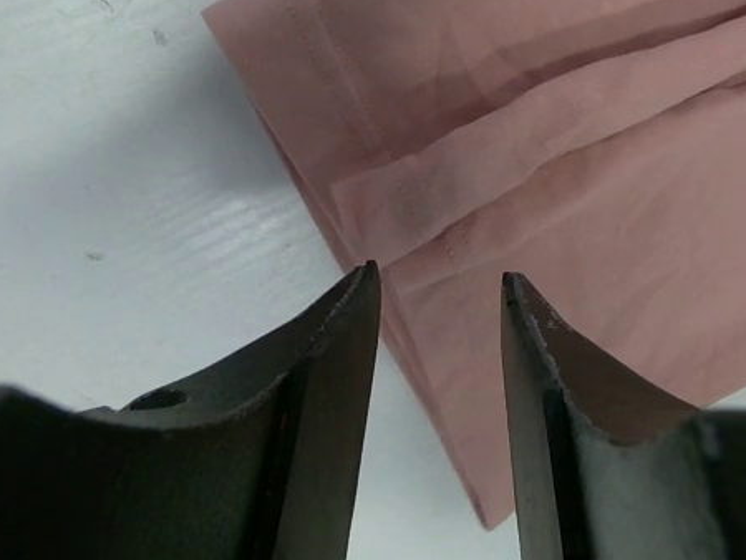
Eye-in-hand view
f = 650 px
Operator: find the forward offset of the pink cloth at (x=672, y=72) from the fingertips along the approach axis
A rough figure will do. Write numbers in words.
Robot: eighty-one millimetres
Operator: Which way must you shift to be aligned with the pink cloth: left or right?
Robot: right
